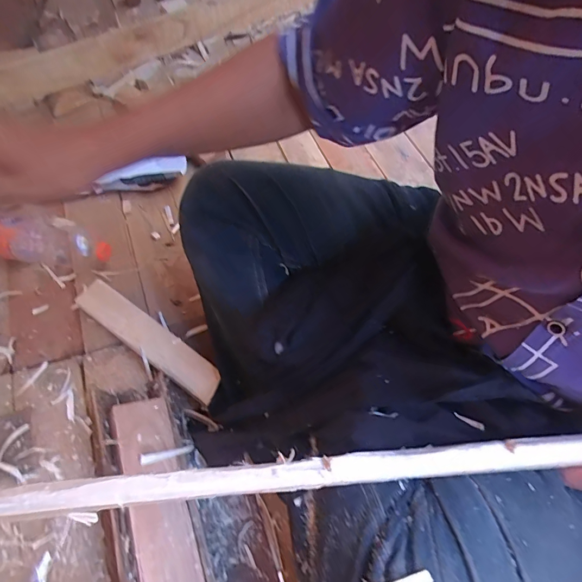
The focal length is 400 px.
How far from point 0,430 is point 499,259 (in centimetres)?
58.3

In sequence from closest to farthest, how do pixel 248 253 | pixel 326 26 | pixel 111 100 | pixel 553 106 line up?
pixel 553 106, pixel 326 26, pixel 248 253, pixel 111 100

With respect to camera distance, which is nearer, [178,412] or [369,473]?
[369,473]

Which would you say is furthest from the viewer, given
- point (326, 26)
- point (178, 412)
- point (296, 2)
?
point (296, 2)

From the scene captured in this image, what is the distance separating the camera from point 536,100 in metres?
0.213

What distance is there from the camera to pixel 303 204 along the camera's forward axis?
18.54 inches

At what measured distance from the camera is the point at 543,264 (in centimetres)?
28.3

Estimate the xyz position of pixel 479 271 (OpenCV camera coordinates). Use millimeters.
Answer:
(166, -17, 357)

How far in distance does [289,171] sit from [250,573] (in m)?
0.458

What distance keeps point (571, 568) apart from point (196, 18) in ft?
2.602

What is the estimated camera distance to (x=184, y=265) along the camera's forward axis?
0.655 m

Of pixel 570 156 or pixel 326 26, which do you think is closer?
pixel 570 156

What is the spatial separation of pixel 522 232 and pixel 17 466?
0.582m

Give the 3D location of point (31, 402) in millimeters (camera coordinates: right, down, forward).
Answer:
(-341, 146, 532)

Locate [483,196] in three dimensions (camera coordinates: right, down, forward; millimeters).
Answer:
(146, -72, 307)

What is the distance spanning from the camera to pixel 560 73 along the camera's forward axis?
19.4 centimetres

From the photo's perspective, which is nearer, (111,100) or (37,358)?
(37,358)

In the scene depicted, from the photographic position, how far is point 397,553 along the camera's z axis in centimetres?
27.9

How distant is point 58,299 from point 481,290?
0.575 m

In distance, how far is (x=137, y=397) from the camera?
1.777 ft

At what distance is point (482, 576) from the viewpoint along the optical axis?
10.61 inches

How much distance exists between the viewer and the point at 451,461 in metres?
0.295

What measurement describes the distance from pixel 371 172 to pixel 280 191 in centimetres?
36.1
